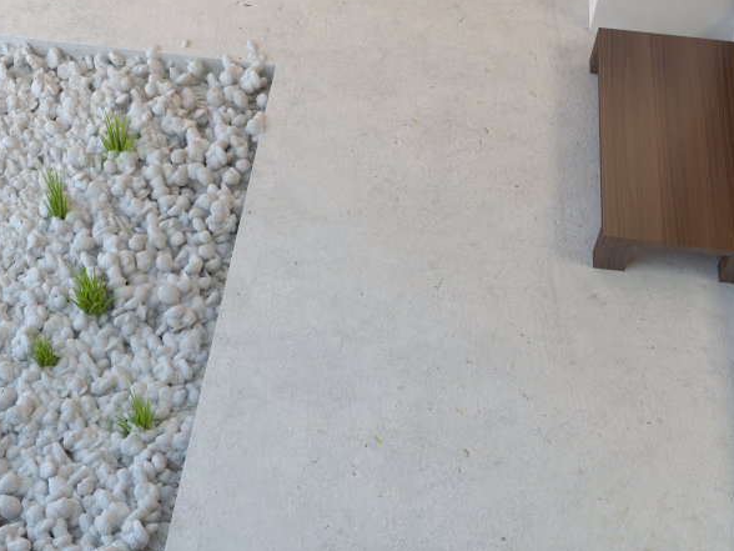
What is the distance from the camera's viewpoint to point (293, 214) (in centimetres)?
249

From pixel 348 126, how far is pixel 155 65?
0.52m

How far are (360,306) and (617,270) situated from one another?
57 cm

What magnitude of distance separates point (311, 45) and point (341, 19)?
13 cm

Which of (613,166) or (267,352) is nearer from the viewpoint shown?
(267,352)

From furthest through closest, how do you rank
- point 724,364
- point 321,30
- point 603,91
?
point 321,30 → point 603,91 → point 724,364

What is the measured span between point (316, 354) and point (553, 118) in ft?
3.03

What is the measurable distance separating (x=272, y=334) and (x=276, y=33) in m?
0.97

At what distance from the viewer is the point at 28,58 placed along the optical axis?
9.19 feet

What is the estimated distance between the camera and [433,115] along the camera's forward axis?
273 cm

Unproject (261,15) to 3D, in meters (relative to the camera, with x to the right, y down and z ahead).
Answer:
(-0.27, -0.66, 2.94)

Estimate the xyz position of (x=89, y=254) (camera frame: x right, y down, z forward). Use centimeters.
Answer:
(-60, -4, 240)

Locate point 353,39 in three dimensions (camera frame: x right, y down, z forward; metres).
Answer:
(-0.03, -0.59, 2.90)

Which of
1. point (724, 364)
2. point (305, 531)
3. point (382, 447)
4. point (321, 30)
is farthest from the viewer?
point (321, 30)

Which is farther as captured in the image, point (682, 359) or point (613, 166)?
point (613, 166)

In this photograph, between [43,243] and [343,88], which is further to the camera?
[343,88]

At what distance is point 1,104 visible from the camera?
270 centimetres

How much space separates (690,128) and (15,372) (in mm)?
1589

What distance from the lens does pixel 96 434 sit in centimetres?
212

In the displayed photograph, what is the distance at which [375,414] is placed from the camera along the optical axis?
7.06 feet

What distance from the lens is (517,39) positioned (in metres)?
2.94

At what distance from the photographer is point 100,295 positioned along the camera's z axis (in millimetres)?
2274

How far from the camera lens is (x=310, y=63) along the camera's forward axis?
283cm
